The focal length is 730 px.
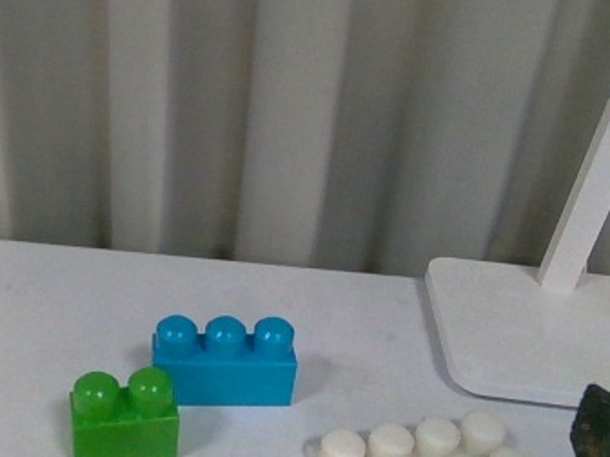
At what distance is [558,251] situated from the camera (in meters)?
0.64

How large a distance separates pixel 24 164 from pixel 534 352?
1.524 feet

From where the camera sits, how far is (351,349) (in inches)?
22.92

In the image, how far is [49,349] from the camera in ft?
1.72

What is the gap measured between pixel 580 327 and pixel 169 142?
375mm

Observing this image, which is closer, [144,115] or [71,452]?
[71,452]

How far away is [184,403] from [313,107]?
27.2 cm

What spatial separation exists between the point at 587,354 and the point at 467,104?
224 millimetres

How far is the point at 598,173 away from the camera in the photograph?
587 millimetres

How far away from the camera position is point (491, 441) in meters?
0.47

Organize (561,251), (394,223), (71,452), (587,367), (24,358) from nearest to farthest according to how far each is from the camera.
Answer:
(71,452), (24,358), (587,367), (561,251), (394,223)

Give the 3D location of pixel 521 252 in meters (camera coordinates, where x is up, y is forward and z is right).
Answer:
(-0.025, 0.739, 0.207)

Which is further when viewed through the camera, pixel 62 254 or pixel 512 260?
pixel 512 260

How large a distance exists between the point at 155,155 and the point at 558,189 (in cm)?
36.9

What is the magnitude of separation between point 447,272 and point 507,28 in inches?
8.25

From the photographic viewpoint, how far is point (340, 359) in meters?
0.57

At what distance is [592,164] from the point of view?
0.58m

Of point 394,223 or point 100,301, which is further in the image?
point 394,223

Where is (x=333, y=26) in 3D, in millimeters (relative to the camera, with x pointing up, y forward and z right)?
(159, 591, 20)

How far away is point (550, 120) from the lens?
0.68 meters

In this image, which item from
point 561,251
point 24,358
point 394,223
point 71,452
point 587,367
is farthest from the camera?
point 394,223

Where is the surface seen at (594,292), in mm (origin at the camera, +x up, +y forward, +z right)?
(-58, 677, 252)

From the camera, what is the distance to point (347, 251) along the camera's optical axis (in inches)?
28.86
